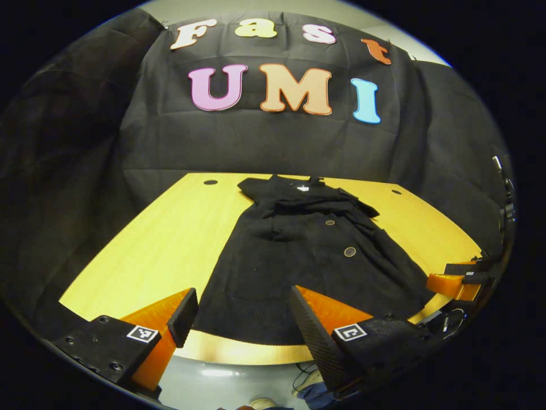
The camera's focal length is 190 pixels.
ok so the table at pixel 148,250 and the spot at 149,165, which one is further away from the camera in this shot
the spot at 149,165
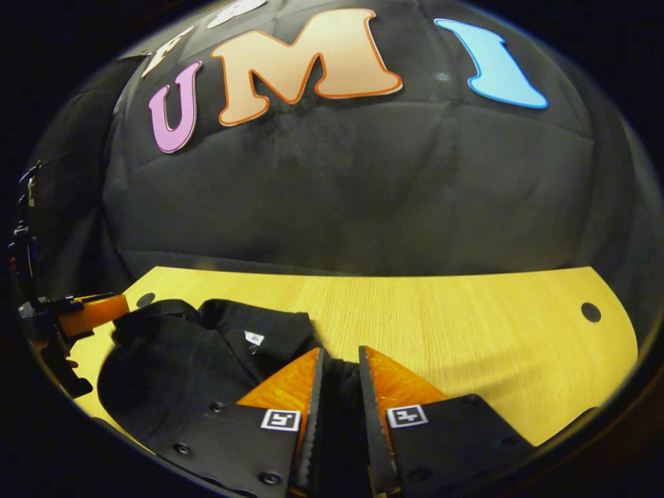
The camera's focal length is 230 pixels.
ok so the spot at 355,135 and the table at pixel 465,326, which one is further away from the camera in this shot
the spot at 355,135
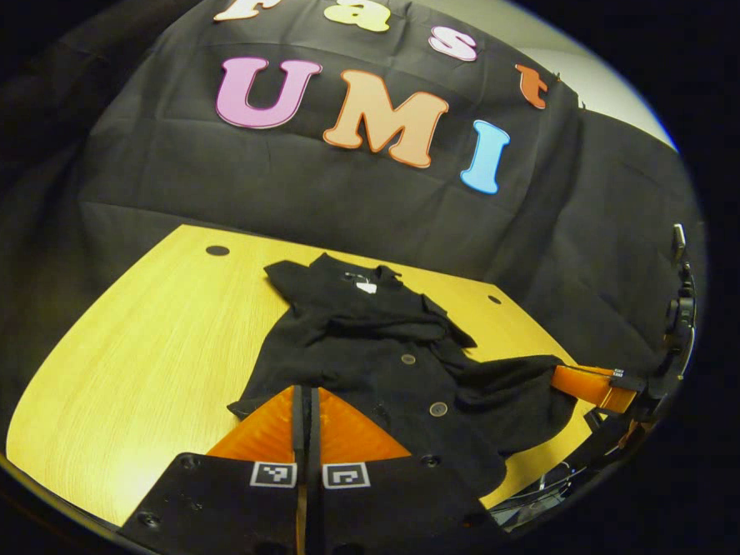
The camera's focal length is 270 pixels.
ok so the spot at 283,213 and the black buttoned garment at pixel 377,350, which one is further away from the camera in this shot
the spot at 283,213
